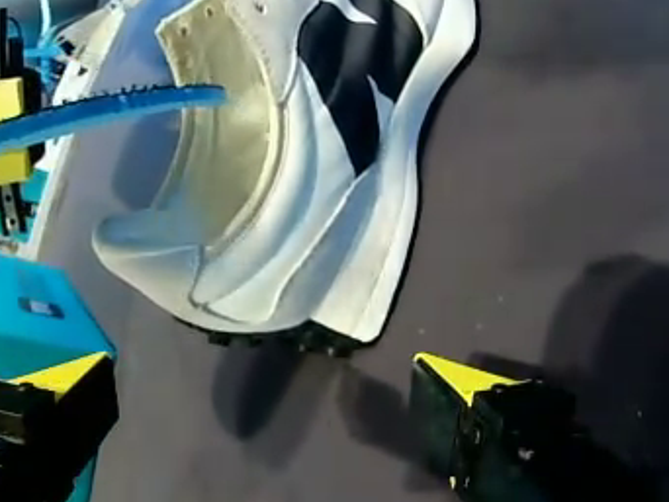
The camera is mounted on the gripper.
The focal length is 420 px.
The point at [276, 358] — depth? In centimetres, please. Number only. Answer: 23.0
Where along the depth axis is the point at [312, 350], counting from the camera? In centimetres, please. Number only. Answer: 21.2
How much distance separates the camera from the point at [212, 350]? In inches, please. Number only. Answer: 10.7
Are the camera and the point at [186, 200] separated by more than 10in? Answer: No
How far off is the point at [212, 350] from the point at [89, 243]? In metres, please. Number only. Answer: 0.364
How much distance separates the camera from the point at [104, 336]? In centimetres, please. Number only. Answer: 39.3
